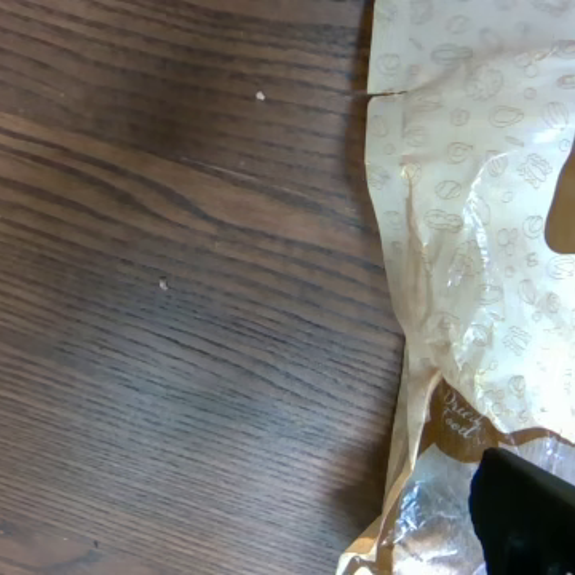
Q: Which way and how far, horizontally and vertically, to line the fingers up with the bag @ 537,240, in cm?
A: 7.4 centimetres right, 3.0 centimetres up
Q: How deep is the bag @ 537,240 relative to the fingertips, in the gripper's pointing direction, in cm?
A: about 4.0 centimetres
